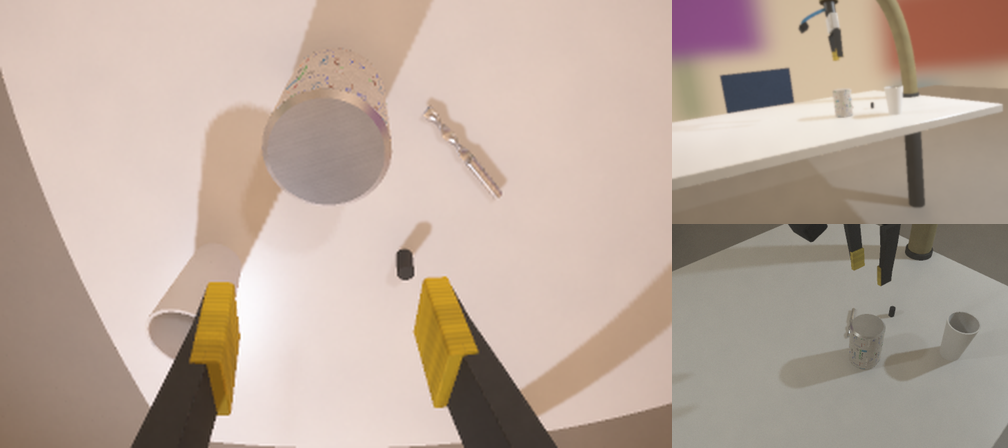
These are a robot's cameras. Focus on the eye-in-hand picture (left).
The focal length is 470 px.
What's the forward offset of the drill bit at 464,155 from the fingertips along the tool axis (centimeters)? 20.9
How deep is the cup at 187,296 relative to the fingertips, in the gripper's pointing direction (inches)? 6.4
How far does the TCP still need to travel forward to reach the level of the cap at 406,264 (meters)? 0.202
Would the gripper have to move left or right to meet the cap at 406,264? right
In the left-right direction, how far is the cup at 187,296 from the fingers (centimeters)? 9.7 to the left
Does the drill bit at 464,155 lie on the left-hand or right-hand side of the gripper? right
